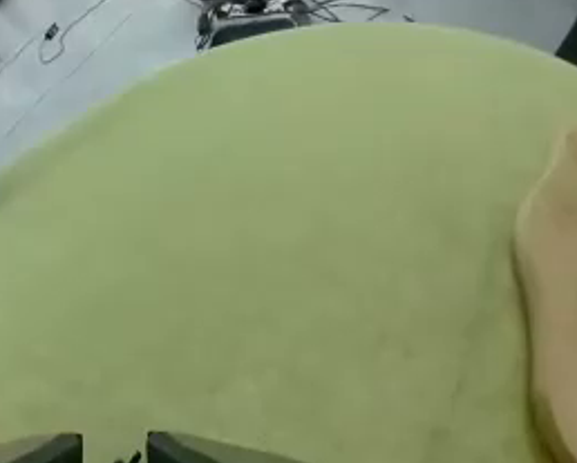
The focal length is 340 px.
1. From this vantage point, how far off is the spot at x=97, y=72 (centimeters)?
149.8
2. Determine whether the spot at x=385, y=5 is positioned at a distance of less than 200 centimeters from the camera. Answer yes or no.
Yes
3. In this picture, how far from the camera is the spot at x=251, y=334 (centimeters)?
13.0
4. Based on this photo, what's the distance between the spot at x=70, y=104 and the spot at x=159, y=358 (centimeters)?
177.3
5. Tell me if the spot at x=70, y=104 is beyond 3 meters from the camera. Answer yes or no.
No
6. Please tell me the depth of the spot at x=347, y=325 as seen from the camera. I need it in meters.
0.130
